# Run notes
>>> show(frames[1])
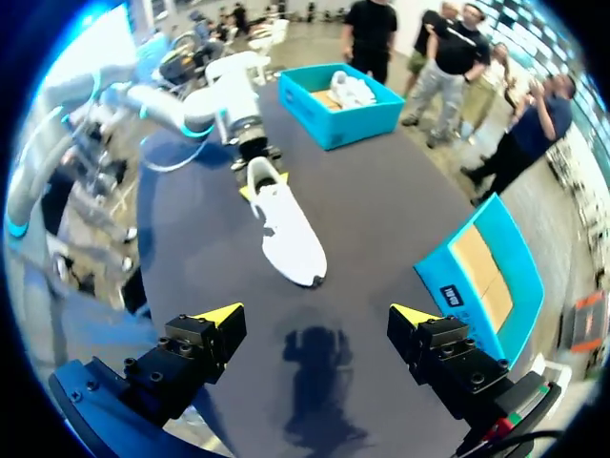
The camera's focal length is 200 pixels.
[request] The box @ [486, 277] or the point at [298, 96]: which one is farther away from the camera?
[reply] The point at [298, 96]
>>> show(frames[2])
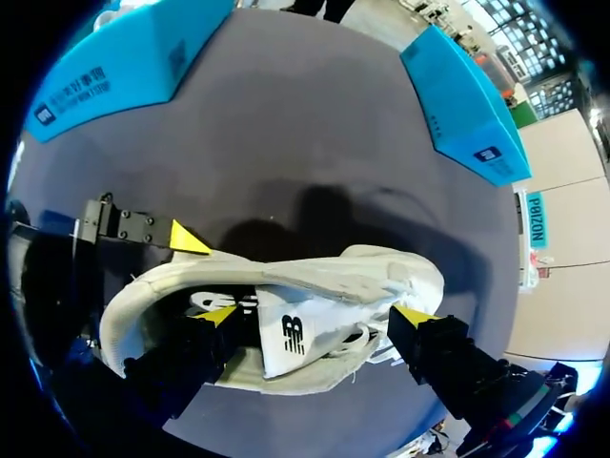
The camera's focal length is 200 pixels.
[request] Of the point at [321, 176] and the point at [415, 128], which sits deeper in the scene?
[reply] The point at [415, 128]
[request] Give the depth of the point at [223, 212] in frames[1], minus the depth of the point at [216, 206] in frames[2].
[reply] 0.307 m
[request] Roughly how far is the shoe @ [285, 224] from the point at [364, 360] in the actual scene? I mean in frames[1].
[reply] 0.327 m
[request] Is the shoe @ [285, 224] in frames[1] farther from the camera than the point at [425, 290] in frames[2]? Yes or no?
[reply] Yes
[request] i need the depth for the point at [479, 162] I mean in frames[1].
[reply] 1.780 m
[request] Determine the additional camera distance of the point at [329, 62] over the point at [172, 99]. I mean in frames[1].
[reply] 2.154 m
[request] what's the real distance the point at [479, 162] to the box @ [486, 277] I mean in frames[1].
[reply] 2.278 m
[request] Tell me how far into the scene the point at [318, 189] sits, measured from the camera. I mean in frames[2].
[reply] 0.204 m
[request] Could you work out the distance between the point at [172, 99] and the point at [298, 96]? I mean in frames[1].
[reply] 0.403 m
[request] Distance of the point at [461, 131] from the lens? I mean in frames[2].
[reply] 0.231 m
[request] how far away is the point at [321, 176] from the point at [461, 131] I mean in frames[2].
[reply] 0.251 m
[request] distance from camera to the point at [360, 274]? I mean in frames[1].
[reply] 0.432 m
